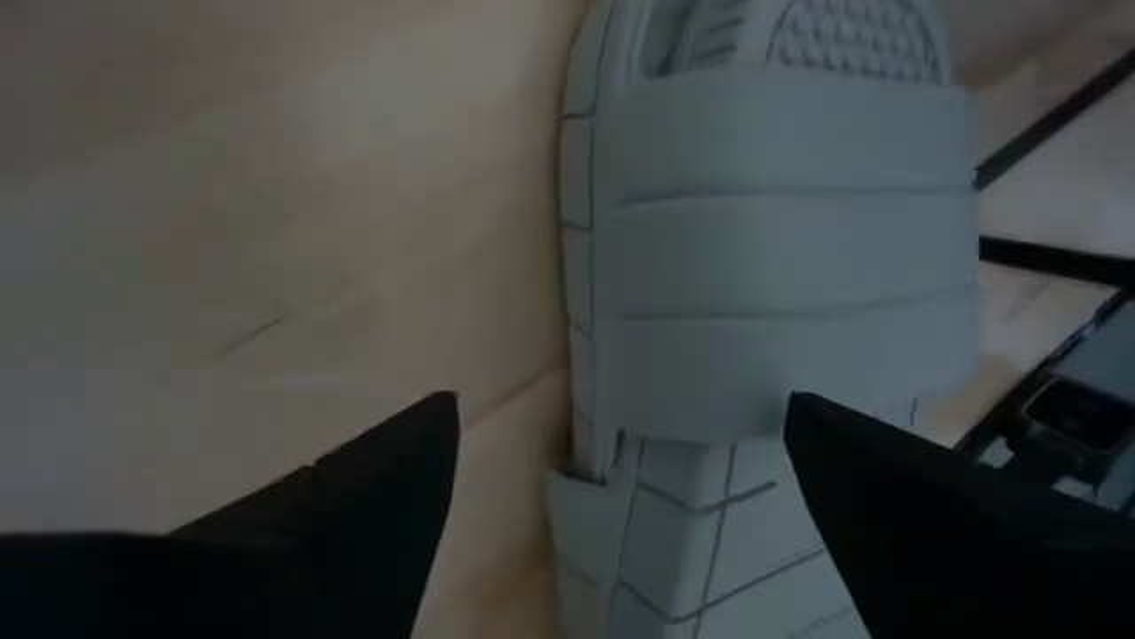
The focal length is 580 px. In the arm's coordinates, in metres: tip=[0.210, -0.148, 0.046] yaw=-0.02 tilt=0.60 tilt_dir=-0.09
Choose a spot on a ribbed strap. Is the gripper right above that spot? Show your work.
Ribbed strap: pixel (779, 267)
Going straight down, the gripper lands at: (481, 324)
Offset right in the picture ≈ 0.042 m
Offset up in the picture ≈ 0.024 m
Picture right, in the arm's axes = (cos(yaw), sin(yaw)) = (cos(-0.02), sin(-0.02)) = (1.000, -0.020)
Picture up, in the arm's axes = (-sin(yaw), cos(yaw)) = (0.020, 1.000)
Move = offset right × picture right + offset up × picture up = 0.042 × (1.000, -0.020) + 0.024 × (0.020, 1.000) = (0.042, 0.023) m
New position = tip + move = (0.210, -0.148) + (0.042, 0.023) = (0.252, -0.125) m
Length of the move = √(0.042² + 0.023²) = 0.048 m
Lined up (within 0.02 m)? 0.048 ≥ 0.02, so no
